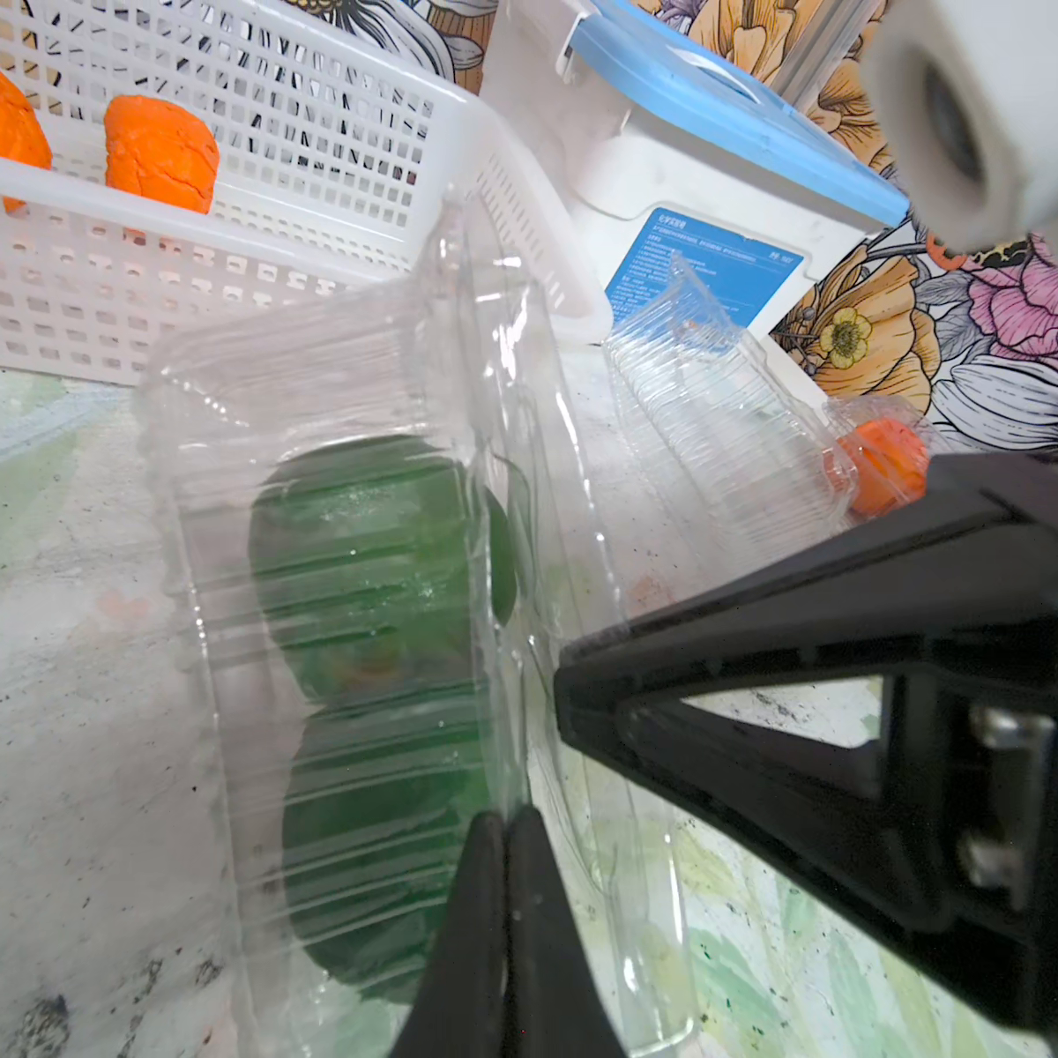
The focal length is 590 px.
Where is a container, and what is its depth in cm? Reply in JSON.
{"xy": [686, 167], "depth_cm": 37.6}
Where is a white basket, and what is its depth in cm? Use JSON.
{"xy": [57, 284], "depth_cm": 21.3}
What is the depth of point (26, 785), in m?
0.170
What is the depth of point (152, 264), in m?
0.211
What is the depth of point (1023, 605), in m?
0.074
